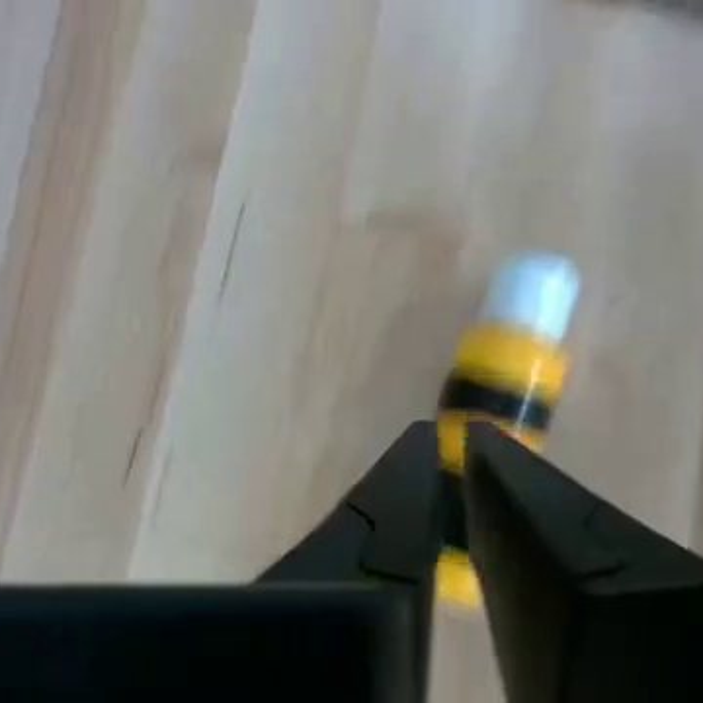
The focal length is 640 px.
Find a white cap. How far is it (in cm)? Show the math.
Pixel: (534, 291)
Edges: (494, 279), (574, 303)
Size in the image = √((574 − 494)² + (303 − 279)²) = 84 px
True size ≈ 2.5 cm
Depth = focal length × true size / size in the image = 640 × 2.5 / 84 = 19.0 cm
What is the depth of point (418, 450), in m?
0.092
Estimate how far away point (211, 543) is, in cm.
20.9
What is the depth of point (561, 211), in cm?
21.8
